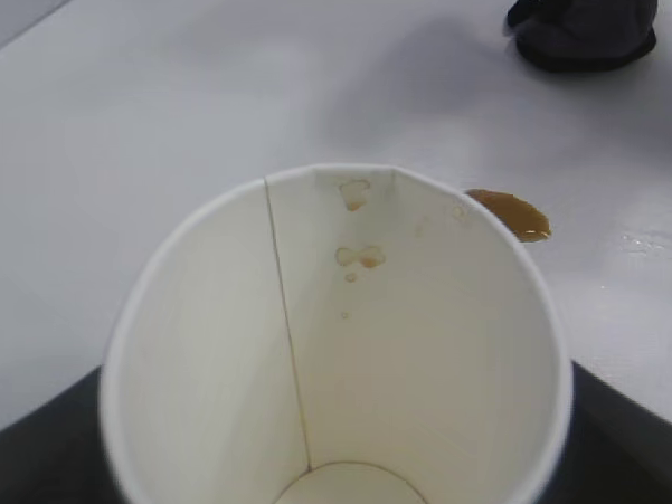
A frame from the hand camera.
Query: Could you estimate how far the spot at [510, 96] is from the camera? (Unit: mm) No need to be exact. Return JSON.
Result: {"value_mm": 281}
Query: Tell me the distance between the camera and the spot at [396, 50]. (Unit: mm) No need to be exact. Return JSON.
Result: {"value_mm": 302}
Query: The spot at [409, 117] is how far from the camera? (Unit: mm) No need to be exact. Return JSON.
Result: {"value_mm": 276}
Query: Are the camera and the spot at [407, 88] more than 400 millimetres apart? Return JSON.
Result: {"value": false}
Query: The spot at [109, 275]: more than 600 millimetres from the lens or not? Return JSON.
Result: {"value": false}
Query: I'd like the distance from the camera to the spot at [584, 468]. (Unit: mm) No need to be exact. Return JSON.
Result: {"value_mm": 81}
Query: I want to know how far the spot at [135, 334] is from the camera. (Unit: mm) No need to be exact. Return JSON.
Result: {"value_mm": 93}
